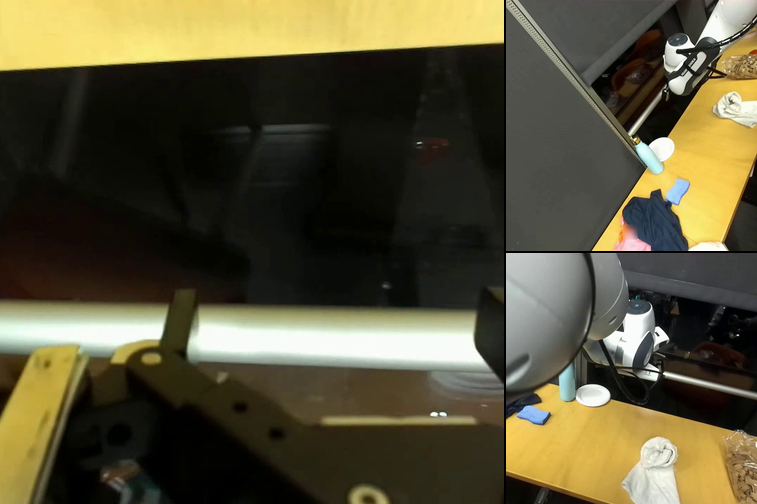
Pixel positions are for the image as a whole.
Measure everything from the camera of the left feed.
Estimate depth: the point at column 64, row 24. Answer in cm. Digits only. 33
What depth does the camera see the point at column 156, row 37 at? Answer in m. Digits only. 0.33
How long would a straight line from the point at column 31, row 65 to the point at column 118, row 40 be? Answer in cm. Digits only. 7
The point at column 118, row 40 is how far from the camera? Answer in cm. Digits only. 34
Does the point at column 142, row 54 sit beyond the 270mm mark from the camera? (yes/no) yes
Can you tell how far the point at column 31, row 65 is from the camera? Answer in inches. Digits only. 14
